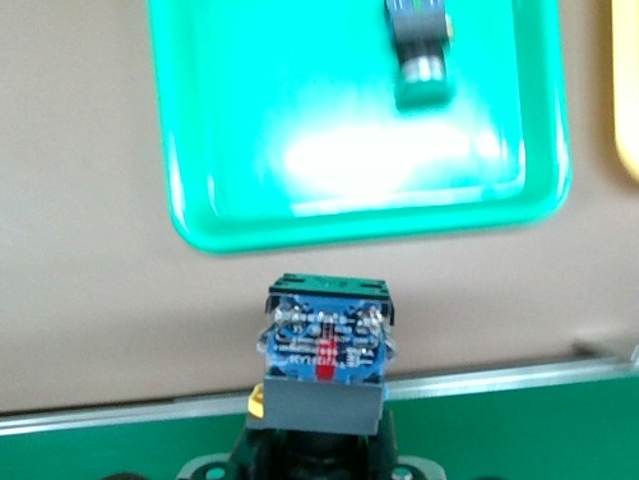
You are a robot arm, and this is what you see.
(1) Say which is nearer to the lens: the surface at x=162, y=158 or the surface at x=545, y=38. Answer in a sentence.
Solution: The surface at x=545, y=38 is closest.
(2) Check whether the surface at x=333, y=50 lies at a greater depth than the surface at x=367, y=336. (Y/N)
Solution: Y.
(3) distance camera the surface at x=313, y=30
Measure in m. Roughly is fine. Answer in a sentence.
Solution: That's 0.33 m.
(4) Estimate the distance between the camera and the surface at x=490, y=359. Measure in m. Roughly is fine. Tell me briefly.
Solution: Roughly 0.32 m.
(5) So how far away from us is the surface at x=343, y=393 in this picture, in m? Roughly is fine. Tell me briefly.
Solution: Approximately 0.12 m.
